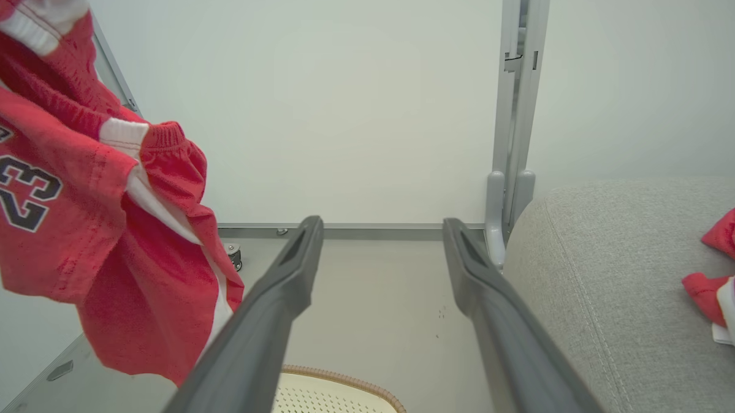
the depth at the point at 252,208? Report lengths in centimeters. about 95.7 cm
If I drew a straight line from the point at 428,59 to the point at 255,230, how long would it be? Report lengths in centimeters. about 77.1 cm
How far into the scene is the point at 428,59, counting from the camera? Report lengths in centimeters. about 62.5 cm
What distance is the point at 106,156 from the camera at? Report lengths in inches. about 6.1 in
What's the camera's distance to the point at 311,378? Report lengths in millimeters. about 465 mm
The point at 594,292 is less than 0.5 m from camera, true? yes
